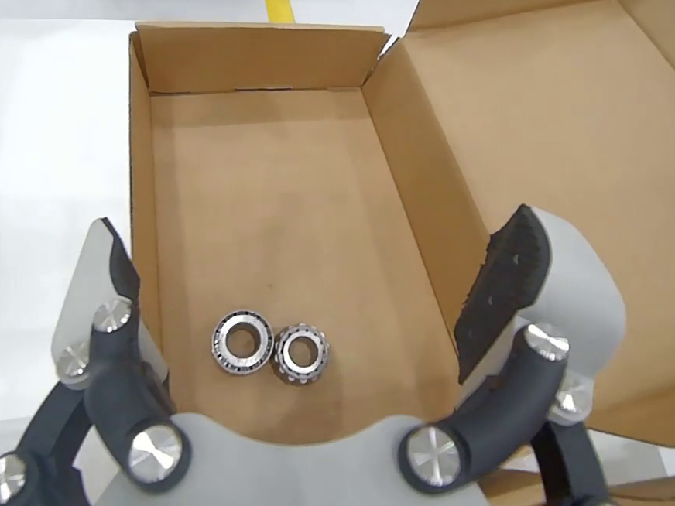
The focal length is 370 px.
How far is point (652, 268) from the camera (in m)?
0.220
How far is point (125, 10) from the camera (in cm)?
118.7
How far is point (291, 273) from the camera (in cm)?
26.7
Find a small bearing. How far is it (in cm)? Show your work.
Pixel: (242, 319)
Endpoints: (242, 310), (242, 374)
Span in pixels = 374 − 310 = 64 px
Real span ≈ 3.8 cm
Depth = focal length × real span ÷ span in pixels = 370 × 3.8 ÷ 64 = 22.0 cm
